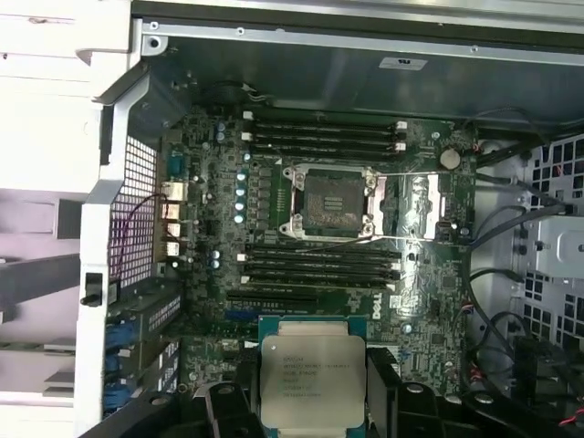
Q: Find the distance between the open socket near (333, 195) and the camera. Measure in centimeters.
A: Approximately 36.0 centimeters.
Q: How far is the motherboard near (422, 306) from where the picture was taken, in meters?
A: That's 0.365 meters.
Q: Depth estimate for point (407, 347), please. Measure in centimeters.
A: Looks like 36.5 centimeters.
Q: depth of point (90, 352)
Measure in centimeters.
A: 20.6 centimeters.
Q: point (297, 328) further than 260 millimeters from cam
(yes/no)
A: no
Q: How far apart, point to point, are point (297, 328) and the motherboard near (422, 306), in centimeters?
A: About 25.8 centimeters, straight-line.
